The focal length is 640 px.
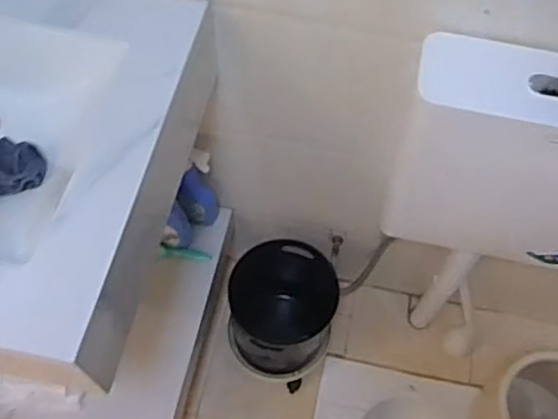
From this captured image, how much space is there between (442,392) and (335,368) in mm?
268

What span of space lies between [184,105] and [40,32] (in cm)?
25.0

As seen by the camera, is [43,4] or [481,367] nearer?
[43,4]

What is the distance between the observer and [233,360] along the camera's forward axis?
152.5 cm

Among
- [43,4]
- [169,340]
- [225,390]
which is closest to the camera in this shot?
[43,4]

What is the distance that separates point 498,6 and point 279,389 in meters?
1.034

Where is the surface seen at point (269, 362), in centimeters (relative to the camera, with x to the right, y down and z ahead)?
(-2.0, 34.1, 144.7)

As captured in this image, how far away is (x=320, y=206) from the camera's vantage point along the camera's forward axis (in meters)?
1.378

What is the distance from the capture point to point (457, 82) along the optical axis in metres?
0.800

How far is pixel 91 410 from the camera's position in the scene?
123.8 cm

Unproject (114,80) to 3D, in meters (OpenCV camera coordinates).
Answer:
(-0.228, -0.179, 0.906)

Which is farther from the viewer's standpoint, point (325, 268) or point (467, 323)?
point (467, 323)

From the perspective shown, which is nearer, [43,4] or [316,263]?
[43,4]

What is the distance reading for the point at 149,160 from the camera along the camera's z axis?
751mm

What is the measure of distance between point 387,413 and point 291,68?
0.893m

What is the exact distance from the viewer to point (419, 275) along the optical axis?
5.140ft

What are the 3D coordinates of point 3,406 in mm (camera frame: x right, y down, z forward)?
(-508, 364, 1228)

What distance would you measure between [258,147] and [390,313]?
592 millimetres

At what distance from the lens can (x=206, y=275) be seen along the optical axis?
4.429ft

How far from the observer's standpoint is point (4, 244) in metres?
0.711

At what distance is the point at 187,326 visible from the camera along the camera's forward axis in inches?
52.53

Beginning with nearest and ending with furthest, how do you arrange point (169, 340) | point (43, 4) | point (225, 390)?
point (43, 4), point (169, 340), point (225, 390)

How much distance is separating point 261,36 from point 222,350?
78.9 cm
